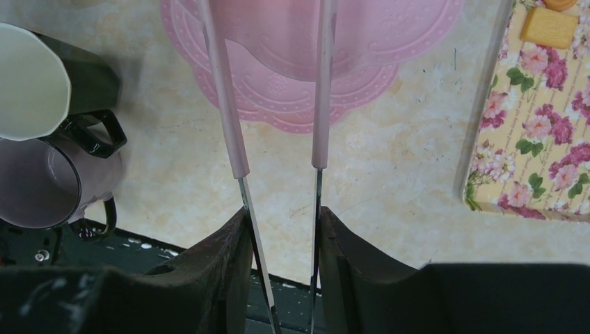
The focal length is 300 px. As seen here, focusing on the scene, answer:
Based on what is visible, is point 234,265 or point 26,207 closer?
point 234,265

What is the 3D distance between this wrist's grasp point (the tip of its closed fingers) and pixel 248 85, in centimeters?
12.4

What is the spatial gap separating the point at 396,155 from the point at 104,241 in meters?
0.374

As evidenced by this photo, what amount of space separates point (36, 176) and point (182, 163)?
5.79 inches

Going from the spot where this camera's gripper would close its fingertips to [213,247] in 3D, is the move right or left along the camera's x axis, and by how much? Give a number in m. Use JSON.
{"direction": "left", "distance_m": 0.021}

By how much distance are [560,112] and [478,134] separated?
0.111 m

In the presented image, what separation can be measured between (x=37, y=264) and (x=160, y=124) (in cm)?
22.8

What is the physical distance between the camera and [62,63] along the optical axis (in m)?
0.219

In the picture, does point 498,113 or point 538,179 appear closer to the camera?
point 498,113

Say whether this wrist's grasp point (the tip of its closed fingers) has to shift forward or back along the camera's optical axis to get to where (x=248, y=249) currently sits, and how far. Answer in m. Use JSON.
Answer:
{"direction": "back", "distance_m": 0.031}

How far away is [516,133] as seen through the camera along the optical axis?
37.0cm

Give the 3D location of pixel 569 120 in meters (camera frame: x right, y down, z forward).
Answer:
(0.342, -0.061, 0.371)

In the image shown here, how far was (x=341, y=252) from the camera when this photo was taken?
87 millimetres

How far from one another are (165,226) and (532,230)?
48.7cm

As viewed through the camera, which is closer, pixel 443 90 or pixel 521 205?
pixel 443 90

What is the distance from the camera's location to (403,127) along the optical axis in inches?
14.29

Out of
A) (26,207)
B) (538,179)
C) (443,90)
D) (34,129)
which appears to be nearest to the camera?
(34,129)

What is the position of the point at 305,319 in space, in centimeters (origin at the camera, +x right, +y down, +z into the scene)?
(1.5, 20.7, 41.1)

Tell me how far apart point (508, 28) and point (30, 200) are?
1.795ft

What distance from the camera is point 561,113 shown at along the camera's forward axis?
1.205ft

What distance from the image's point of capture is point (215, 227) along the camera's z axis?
0.374 metres

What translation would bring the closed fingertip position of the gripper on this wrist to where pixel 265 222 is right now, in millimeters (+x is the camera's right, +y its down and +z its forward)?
(-33, 46, 228)

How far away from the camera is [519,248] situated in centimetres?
41.3

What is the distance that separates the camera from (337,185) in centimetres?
37.3

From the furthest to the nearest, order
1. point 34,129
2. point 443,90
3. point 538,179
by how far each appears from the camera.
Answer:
point 538,179, point 443,90, point 34,129

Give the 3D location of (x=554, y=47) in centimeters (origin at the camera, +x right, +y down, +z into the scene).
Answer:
(29.9, -14.0, 34.3)

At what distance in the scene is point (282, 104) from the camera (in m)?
0.237
